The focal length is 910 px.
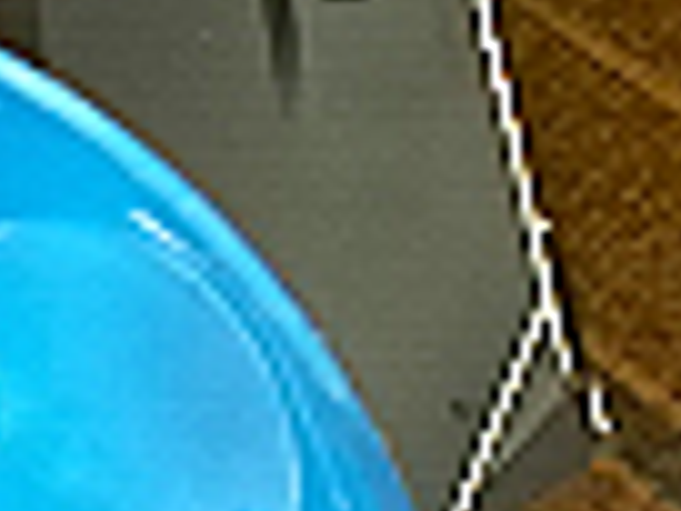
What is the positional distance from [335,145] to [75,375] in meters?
0.323

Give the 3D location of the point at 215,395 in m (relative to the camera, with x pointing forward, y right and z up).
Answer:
(0.158, -0.022, -0.025)

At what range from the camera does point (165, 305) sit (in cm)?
15.8

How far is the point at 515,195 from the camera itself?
466 millimetres

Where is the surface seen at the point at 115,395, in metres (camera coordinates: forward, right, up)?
(0.165, -0.042, -0.026)

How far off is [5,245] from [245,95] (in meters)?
0.334

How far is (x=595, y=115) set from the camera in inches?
27.31

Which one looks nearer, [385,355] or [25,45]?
[385,355]

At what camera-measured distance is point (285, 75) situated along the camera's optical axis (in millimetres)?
477

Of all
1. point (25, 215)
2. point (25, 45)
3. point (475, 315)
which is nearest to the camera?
point (25, 215)

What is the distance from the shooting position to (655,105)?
687mm

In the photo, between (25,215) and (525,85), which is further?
(525,85)

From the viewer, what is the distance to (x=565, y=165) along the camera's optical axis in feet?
2.280

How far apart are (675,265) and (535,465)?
0.894 feet

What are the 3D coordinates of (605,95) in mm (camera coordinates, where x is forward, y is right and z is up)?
(693, 193, 118)

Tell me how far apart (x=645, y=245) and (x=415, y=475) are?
12.36 inches

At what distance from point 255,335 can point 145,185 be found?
0.028 meters

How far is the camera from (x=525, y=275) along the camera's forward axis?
0.460 meters

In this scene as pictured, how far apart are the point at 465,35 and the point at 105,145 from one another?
383 mm

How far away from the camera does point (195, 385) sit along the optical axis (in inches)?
6.27

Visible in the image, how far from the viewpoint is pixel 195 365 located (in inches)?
6.25

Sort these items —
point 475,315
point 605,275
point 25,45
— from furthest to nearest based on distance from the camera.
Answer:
point 605,275, point 25,45, point 475,315

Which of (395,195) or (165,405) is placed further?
(395,195)
